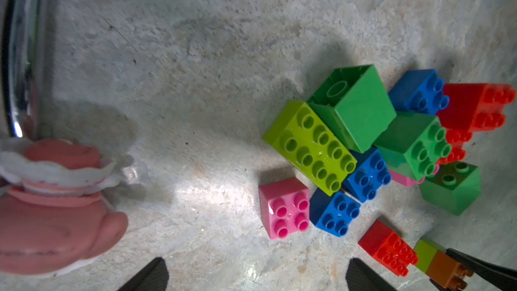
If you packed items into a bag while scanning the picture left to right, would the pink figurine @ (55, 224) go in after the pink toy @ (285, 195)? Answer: no
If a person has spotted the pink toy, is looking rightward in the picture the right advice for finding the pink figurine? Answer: no
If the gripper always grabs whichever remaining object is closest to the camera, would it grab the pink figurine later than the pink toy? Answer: no
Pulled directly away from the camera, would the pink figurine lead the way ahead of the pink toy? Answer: no
